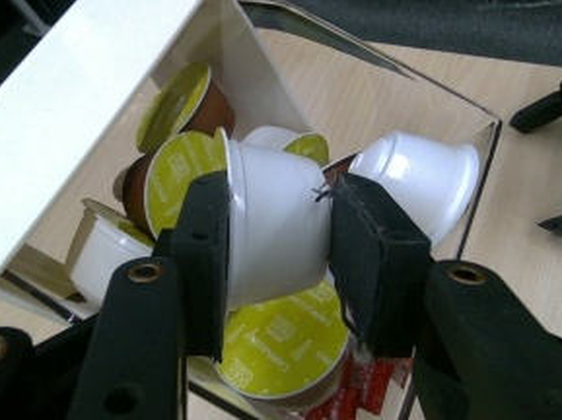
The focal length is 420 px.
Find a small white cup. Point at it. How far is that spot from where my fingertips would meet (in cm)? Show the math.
Where the fingertips would meet: at (283, 214), depth ≈ 11.4 cm
Small white cup: at (426, 172), depth ≈ 14.8 cm
Ahead = object depth - fingertip depth = 14.8 - 11.4 = 3.4 cm
Right of the fingertips ≈ 5.3 cm
Down from the fingertips ≈ -1.3 cm
Distance = √(ahead² + right² + down²) = √(3.4² + 5.3² + (-1.3)²) = 6.4 cm
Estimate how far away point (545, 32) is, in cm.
115.4
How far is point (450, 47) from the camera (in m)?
1.222
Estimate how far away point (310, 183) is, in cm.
11.1
